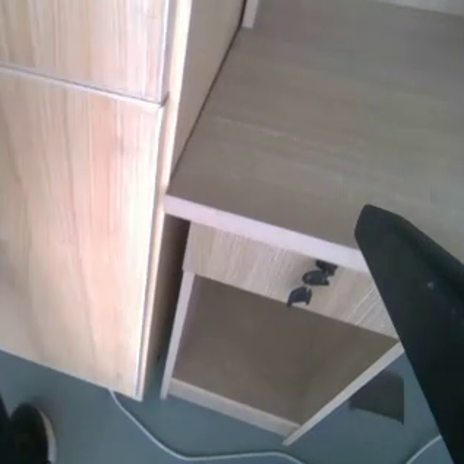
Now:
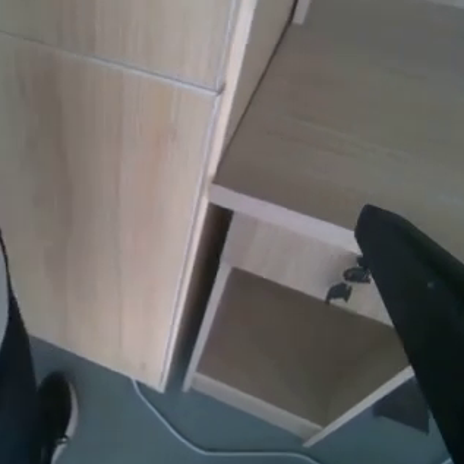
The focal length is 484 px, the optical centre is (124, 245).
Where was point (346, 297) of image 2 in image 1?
[307, 300]
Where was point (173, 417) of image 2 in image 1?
[153, 425]
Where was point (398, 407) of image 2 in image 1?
[373, 399]
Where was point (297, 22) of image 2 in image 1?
[247, 26]
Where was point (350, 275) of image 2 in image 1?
[309, 279]
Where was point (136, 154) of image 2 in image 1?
[88, 169]
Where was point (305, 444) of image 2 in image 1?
[284, 442]
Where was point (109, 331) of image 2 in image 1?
[80, 344]
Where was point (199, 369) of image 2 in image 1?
[175, 376]
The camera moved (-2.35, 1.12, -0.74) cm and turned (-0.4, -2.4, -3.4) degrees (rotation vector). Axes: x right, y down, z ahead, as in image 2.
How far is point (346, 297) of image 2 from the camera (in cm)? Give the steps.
Match in image 1: (307, 300)
Lens distortion: small
Corrected for the turn = (307, 300) rotated by (0.4, 2.4, 3.4) degrees = (327, 309)
Shift in x = 327 - 346 = -19 px
Pixels from centre = 327 - 124 = 203 px
Depth = (focal length × move right - pixels from centre × move ahead) / shift = (484 × (-2.35) - 203 × (-0.74)) / (-19) = (-1137.4 - (-150.22)) / (-19) = -987.18 / (-19) = 52.0 cm
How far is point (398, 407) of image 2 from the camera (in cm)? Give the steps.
Match in image 1: (373, 399)
Lens distortion: small
Corrected for the turn = (373, 399) rotated by (0.4, 2.4, 3.4) degrees = (389, 414)
Shift in x = 389 - 398 = -9 px, too small to triangulate
Estimated depth ≈ 103.1 cm
